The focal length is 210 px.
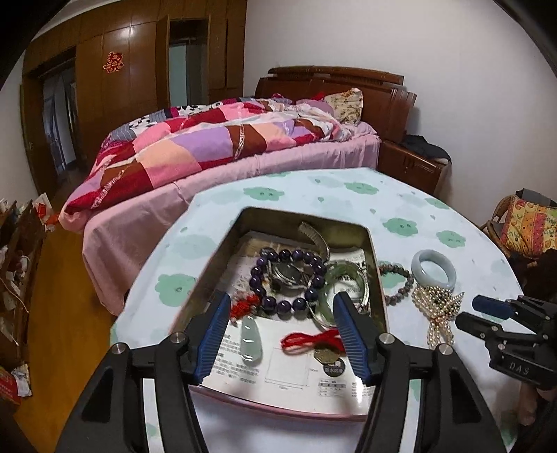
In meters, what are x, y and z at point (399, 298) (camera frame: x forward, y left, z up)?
(0.207, -0.133, -0.065)

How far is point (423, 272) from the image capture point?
22.0cm

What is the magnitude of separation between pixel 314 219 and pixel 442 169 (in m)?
1.516

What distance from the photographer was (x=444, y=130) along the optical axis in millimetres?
1203

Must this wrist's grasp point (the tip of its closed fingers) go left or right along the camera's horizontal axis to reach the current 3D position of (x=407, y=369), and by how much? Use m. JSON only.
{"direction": "right", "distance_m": 0.044}

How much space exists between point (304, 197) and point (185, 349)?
0.312 m

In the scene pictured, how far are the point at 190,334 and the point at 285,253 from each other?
0.545 ft

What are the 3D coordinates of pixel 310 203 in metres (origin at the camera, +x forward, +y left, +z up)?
(0.340, -0.047, 0.060)

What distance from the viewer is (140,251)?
668 mm

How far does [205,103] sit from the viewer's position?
2581 mm

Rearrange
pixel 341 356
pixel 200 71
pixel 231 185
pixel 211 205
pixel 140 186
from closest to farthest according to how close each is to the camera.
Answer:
pixel 341 356 → pixel 211 205 → pixel 231 185 → pixel 140 186 → pixel 200 71

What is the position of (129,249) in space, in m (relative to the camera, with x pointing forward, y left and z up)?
(0.635, 0.546, -0.033)

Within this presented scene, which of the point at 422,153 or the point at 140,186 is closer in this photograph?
the point at 140,186

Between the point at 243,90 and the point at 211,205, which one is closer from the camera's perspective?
the point at 211,205

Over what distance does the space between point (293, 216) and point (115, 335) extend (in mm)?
253

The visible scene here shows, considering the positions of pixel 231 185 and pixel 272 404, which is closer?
pixel 272 404

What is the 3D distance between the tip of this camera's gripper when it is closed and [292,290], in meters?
0.083

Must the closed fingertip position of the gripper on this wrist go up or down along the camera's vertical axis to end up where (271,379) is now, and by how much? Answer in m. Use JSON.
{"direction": "down", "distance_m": 0.070}

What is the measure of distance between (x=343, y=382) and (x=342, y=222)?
16.6 cm

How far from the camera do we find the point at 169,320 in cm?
16.7

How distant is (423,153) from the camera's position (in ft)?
4.089

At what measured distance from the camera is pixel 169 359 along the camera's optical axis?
60 millimetres

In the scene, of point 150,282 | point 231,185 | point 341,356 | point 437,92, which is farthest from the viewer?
point 437,92

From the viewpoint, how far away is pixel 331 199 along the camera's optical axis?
35.3 centimetres

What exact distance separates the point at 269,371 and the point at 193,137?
0.890 metres

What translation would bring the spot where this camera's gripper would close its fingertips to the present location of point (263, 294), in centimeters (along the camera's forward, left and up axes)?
(6.2, 1.5, -1.5)

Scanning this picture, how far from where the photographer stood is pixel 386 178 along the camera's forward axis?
0.434m
